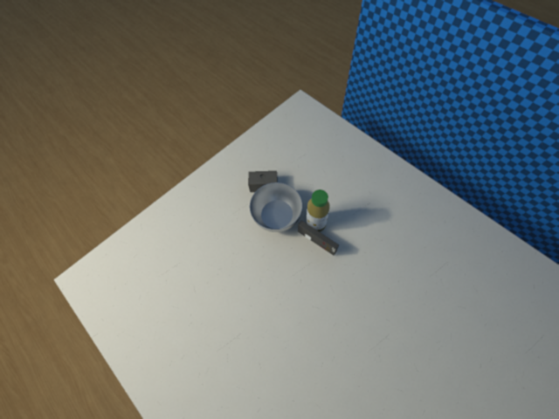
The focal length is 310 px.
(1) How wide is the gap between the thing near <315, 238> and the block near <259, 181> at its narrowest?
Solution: 4 inches.
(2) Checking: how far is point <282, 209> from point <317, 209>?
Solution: 5 inches.
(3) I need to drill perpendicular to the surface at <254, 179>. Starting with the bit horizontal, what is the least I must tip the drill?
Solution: 89 degrees.
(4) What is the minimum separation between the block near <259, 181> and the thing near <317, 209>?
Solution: 4 inches.
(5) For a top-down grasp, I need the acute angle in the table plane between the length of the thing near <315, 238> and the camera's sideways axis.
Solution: 37 degrees.
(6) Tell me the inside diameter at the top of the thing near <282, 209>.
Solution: 4 inches.
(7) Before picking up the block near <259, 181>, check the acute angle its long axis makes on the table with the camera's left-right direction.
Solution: 1 degree.
